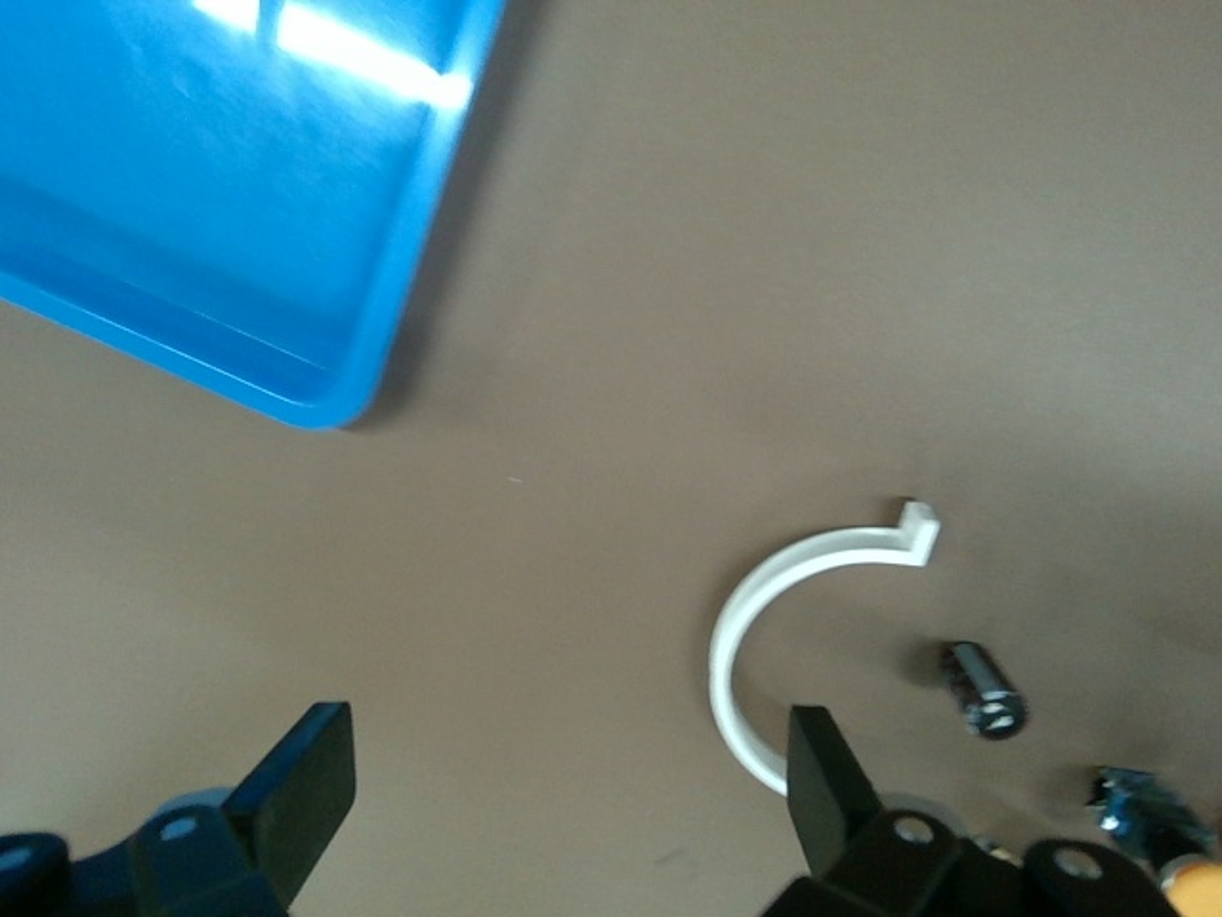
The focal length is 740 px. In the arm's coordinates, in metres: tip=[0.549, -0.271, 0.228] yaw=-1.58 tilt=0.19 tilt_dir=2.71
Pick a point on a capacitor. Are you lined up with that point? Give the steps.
Capacitor: pixel (990, 702)
Going straight down, the gripper lands at: (632, 471)
Offset right in the picture ≈ 0.171 m
Offset up in the picture ≈ -0.098 m
Picture right, in the arm's axes = (cos(yaw), sin(yaw)) = (cos(-1.58), sin(-1.58)) = (-0.009, -1.000)
Picture up, in the arm's axes = (-sin(yaw), cos(yaw)) = (1.000, -0.009)
Move = offset right * picture right + offset up * picture up = 0.171 * (-0.009, -1.000) + (-0.098) * (1.000, -0.009) = (-0.100, -0.170) m
Target = tip + move = (0.549, -0.271) + (-0.100, -0.170) = (0.449, -0.441) m
Length of the move = sqrt((-0.100)^2 + (-0.170)^2) = 0.197 m
Lined up (within 0.02 m)? 0.197 >= 0.02, so no
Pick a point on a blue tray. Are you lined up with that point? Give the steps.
Blue tray: pixel (222, 167)
Going straight down, the gripper lands at: (632, 471)
Offset right in the picture ≈ -0.199 m
Offset up in the picture ≈ 0.154 m
Picture right, in the arm's axes = (cos(yaw), sin(yaw)) = (cos(-1.58), sin(-1.58)) = (-0.009, -1.000)
Picture up, in the arm's axes = (-sin(yaw), cos(yaw)) = (1.000, -0.009)
Move = offset right * picture right + offset up * picture up = -0.199 * (-0.009, -1.000) + 0.154 * (1.000, -0.009) = (0.156, 0.198) m
Target = tip + move = (0.549, -0.271) + (0.156, 0.198) = (0.705, -0.073) m
Length of the move = sqrt(0.156^2 + 0.198^2) = 0.252 m
Lined up (within 0.02 m)? 0.252 >= 0.02, so no
